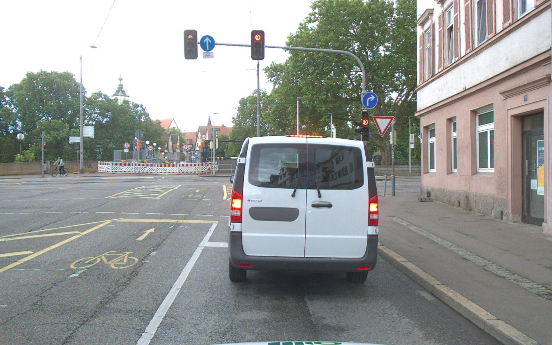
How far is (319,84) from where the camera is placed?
46644 mm

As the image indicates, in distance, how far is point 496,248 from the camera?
27.9 ft

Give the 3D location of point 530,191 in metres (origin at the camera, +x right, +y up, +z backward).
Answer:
(6.05, -0.50, -11.27)

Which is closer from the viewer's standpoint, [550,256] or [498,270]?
[498,270]

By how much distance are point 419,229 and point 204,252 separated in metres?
5.43

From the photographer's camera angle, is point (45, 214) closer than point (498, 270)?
No

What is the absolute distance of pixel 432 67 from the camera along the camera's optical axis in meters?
17.4

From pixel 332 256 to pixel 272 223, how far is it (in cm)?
81

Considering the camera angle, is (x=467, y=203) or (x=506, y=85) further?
(x=467, y=203)

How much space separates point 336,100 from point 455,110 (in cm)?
2737

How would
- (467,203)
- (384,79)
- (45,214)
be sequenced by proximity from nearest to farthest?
(45,214), (467,203), (384,79)

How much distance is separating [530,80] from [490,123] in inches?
116

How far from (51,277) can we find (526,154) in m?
10.5

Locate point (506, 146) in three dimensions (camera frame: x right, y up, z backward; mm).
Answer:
(5748, 573, -11829)

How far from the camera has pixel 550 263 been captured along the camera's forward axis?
729 centimetres

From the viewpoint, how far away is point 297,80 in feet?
143

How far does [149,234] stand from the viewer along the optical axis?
32.6 feet

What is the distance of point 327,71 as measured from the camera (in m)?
41.0

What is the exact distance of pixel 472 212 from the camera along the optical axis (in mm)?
13683

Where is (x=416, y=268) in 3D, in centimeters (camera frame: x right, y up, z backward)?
(198, -137, -676)

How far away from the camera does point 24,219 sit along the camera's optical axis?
12.0m

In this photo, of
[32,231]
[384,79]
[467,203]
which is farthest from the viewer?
[384,79]

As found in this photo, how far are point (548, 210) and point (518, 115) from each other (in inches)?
103
